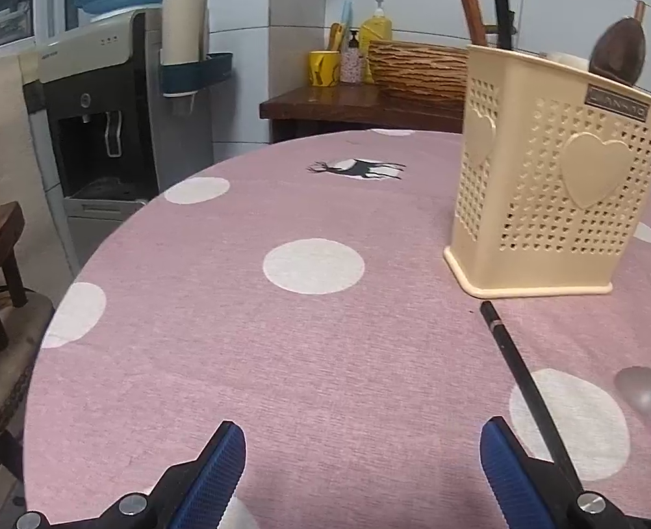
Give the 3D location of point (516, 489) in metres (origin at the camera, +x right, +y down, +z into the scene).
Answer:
(0.046, 0.053, 0.076)

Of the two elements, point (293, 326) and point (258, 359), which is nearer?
point (258, 359)

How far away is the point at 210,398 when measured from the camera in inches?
7.12

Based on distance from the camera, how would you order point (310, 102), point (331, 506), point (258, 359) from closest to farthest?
point (331, 506), point (258, 359), point (310, 102)

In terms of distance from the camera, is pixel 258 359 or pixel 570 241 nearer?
pixel 258 359

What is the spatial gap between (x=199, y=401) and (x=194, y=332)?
5.2cm

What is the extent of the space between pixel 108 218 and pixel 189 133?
0.899 ft

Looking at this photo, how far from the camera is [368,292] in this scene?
25.1 cm

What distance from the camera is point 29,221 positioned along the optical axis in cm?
77.7

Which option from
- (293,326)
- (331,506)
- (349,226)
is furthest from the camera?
(349,226)

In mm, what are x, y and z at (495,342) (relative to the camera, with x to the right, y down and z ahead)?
(97, 43, 211)

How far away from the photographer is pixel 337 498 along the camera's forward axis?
13.8 centimetres

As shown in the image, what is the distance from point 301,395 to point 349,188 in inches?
10.08

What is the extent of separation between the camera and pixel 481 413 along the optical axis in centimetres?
17.0

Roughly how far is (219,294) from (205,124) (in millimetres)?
819

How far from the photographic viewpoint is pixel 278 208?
35.7cm

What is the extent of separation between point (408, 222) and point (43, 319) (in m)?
0.460

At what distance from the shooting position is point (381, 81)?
0.852 metres

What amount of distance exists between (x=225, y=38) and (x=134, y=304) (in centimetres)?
83.5

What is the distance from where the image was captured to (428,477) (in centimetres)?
14.4

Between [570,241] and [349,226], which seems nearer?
[570,241]

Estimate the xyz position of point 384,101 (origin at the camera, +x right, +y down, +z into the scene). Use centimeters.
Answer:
(12.5, -37.6, 85.1)

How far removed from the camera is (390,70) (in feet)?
2.627
